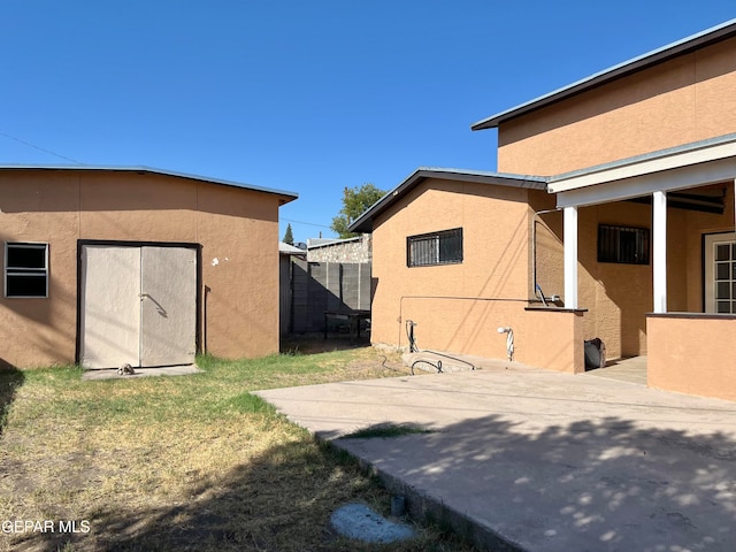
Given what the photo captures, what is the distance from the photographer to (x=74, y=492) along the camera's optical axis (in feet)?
12.9

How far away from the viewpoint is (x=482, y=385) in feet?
23.6

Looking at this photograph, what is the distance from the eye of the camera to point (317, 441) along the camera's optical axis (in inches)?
188

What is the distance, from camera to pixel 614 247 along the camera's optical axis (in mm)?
9930

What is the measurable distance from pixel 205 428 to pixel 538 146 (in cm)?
1002

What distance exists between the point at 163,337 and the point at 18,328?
7.42 ft

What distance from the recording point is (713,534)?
2.86 m

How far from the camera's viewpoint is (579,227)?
365 inches

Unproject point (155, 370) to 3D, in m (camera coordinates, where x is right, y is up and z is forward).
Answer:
(-3.72, -1.66, 9.37)

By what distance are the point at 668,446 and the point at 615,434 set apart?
0.45 metres

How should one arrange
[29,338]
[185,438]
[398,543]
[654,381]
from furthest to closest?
1. [29,338]
2. [654,381]
3. [185,438]
4. [398,543]

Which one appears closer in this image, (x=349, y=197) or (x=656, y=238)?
(x=656, y=238)

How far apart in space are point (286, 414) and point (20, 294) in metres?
6.01

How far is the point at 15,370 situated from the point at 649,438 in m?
9.21

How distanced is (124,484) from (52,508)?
1.69ft

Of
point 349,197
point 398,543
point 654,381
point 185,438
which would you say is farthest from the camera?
point 349,197

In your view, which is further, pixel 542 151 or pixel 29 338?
pixel 542 151

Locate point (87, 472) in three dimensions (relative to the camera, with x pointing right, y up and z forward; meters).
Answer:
(-2.29, -1.60, 4.37)

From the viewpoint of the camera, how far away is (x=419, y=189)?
11789 mm

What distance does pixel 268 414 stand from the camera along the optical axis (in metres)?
5.77

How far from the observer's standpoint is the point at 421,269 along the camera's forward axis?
11766 millimetres

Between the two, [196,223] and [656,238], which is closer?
[656,238]

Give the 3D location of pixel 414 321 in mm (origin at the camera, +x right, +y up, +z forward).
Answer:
(1041, -1015, 11938)
